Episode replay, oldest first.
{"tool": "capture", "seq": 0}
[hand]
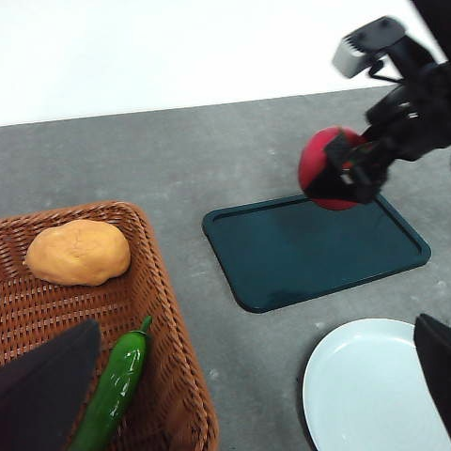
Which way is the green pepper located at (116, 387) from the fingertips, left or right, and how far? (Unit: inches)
4.5 left
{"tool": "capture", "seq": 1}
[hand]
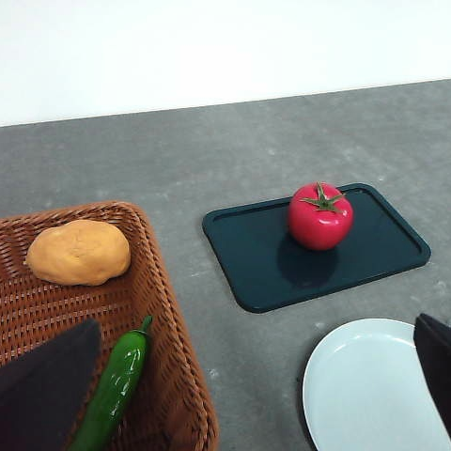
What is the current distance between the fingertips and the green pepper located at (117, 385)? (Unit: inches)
10.6
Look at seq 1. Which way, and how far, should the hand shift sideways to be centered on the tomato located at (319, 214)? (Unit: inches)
2.8 right
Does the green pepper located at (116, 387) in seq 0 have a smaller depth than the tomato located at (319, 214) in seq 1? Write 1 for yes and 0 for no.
1
